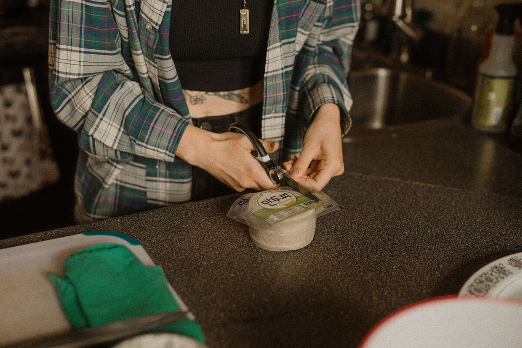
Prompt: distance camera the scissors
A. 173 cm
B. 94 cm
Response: B

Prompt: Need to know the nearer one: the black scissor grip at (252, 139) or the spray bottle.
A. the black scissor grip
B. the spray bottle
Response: A

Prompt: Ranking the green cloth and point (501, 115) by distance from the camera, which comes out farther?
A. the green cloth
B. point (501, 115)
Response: B

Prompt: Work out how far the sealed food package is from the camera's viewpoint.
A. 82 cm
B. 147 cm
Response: A

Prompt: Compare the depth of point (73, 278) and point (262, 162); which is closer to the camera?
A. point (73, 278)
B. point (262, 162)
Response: A

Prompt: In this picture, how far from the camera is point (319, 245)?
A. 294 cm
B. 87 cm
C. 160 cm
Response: B

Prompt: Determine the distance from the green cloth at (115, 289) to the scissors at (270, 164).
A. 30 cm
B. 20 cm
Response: A

